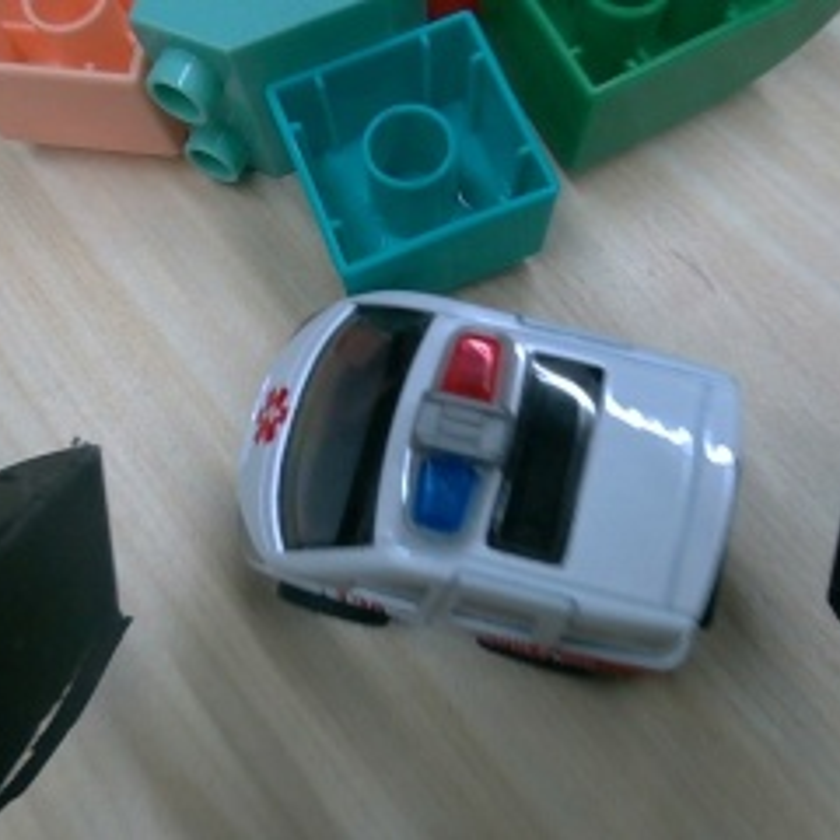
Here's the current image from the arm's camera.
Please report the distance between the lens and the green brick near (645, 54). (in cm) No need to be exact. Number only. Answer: 11
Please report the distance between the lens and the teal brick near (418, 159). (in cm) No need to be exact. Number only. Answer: 11
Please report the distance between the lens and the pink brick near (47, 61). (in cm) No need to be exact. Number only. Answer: 11
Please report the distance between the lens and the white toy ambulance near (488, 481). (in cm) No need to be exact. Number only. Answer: 7
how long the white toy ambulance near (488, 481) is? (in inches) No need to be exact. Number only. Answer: 2
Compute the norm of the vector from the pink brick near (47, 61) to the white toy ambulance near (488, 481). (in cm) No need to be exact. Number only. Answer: 9
